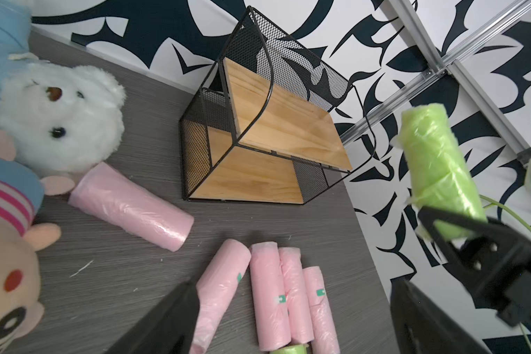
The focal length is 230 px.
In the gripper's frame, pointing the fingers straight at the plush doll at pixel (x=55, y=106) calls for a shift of 23.6 centimeters left and 3.1 centimeters up.
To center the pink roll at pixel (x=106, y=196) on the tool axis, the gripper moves 21.7 centimeters left and 6.8 centimeters down.
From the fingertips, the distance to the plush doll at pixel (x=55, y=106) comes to 29.3 centimeters.
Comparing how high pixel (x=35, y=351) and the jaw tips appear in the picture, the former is lower.
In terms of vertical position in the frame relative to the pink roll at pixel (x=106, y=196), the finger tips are further down.
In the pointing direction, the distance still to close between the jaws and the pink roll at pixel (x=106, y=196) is 16.8 centimeters.
